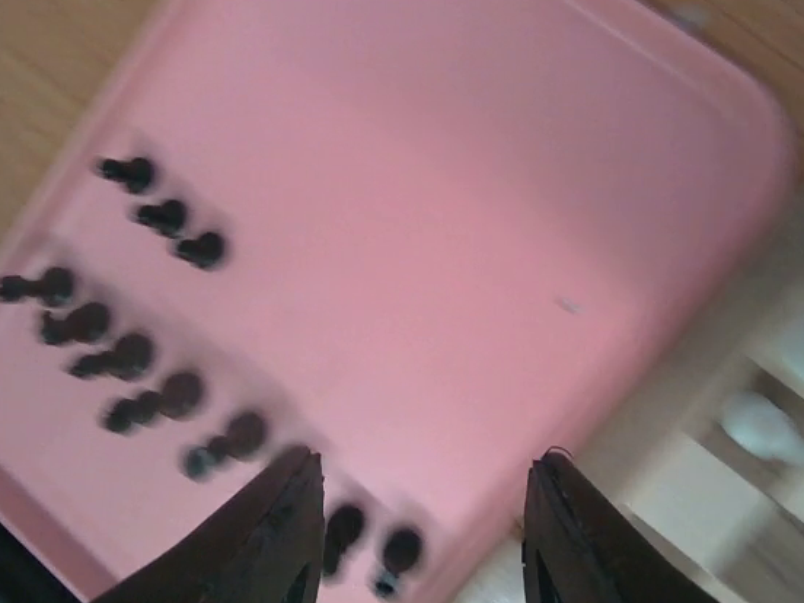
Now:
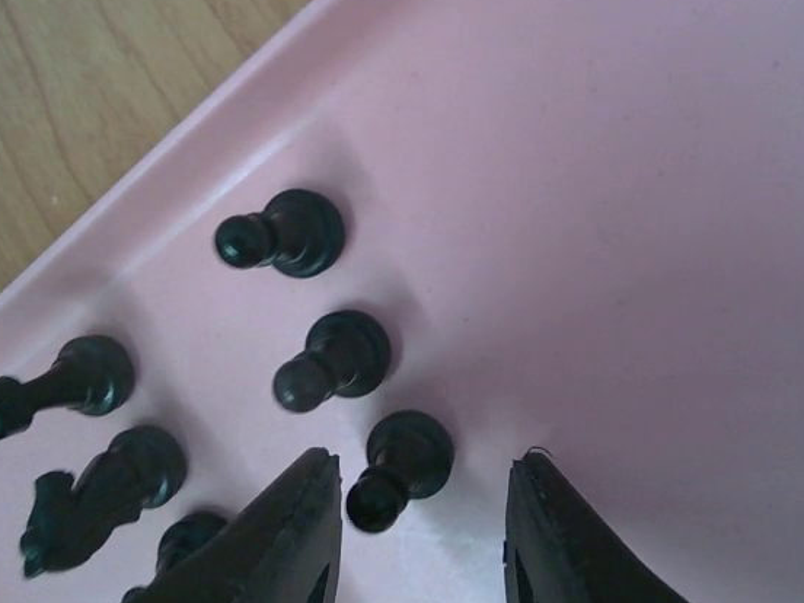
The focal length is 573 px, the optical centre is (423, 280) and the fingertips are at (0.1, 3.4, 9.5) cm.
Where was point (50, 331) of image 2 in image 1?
[32, 267]
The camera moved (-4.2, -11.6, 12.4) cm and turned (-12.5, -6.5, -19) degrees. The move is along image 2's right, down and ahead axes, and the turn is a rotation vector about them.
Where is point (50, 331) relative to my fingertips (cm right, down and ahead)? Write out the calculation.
In image 1: (32, 267)
Lens distortion: small
With the camera's turn undone = (32, 267) rotated by (12.5, 6.5, 19) degrees = (148, 30)
Parallax in y = 30 - 331 = -301 px
Pixels from centre = 30 - 280 = -250 px
Depth = (focal length * move down - pixels from centre * move ahead) / parallax = (573 * (-11.6) - (-250) * 12.4) / (-301) = (-6646.8 - (-3100)) / (-301) = -3546.8 / (-301) = 11.8 cm
Right of the camera = (x - centre x) * depth / focal length = (50 - 423) * 11.8 / 573 = -7.7 cm
Down from the camera = (y - centre y) * depth / focal length = (331 - 280) * 11.8 / 573 = 1.1 cm
From the fingertips = (right, down, depth) - fingertips = (-7.7, 1.1, 11.8) - (0.1, 3.4, 9.5) = (-7.8, -2.3, 2.3) cm
Between the fingers? no
